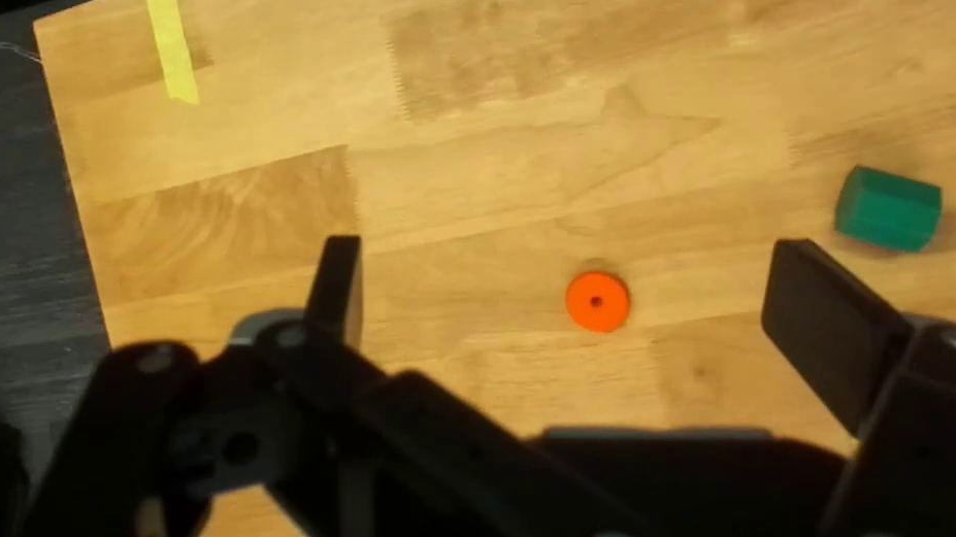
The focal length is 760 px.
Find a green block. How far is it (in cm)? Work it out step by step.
Position in the image: (888, 207)
Edges: (879, 245), (897, 176)
Span in the image = sqrt((897 - 879)**2 + (245 - 176)**2) = 71 px
Physical span ~ 3.7 cm
Depth = focal length * physical span / span in the image = 760 * 3.7 / 71 = 39.6 cm
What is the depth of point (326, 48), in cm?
51.0
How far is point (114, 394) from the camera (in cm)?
10.0
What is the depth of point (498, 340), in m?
0.490
